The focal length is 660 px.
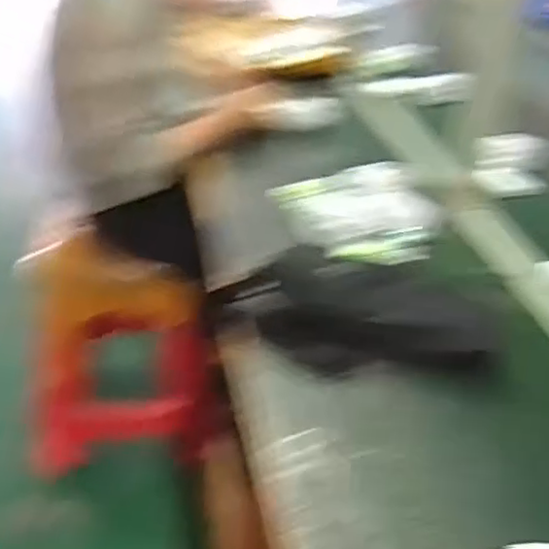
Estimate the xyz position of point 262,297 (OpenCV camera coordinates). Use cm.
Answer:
(-1.3, 2.9, 79.8)

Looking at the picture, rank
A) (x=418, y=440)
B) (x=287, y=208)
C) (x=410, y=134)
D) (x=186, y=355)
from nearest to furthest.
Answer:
(x=418, y=440)
(x=287, y=208)
(x=186, y=355)
(x=410, y=134)

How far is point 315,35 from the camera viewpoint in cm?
211.2

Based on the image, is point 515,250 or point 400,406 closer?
point 400,406

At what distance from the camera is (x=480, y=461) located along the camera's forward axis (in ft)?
2.024

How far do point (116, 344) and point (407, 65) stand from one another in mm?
1159

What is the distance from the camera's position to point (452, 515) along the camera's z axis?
0.608 m

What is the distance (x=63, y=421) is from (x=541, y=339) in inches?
42.38

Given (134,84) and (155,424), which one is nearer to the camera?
(134,84)

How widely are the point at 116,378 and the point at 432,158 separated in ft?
2.912

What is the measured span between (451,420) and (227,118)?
78.3 centimetres

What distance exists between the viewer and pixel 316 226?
38.10 inches

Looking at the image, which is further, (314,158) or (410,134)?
(410,134)

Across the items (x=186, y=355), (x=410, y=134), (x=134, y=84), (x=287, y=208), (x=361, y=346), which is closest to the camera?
(x=361, y=346)

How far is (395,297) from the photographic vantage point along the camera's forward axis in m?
0.732

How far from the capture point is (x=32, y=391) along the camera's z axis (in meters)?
1.496

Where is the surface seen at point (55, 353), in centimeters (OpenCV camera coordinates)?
(-47.7, 17.4, 146.5)

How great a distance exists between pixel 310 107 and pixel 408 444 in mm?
808

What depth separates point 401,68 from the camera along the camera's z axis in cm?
194.4

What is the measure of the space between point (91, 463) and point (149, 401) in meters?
0.207

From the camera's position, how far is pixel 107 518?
4.706 ft

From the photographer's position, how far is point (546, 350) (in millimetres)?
841

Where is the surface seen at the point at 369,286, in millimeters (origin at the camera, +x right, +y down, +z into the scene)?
(110, 14, 755)
